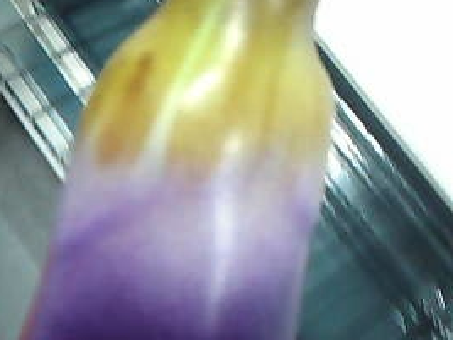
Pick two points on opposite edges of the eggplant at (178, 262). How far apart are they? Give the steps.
Real span ≈ 3.3 cm
Edges: (52, 240), (302, 285)
Span in the image = √((302 - 52)² + (285 - 240)²) = 254 px
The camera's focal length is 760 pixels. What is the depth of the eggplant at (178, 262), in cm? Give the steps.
Depth = focal length × real span / span in the image = 760 × 3.3 / 254 = 9.9 cm
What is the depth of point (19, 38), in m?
0.431
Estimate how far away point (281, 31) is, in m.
0.097
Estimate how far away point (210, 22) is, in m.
0.097
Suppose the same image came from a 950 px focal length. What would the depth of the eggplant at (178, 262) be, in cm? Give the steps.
Depth = focal length × real span / span in the image = 950 × 3.3 / 254 = 12.3 cm
